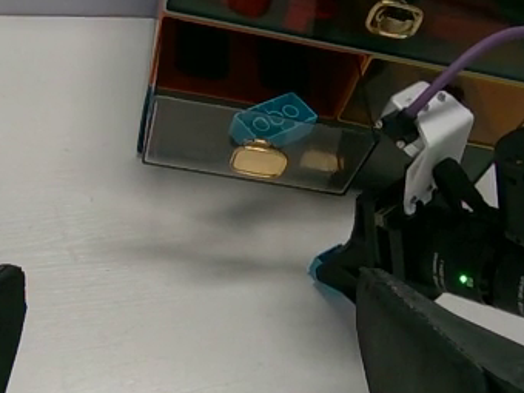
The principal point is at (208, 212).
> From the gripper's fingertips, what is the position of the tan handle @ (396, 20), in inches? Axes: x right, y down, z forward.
(5.7, -6.2, 11.5)
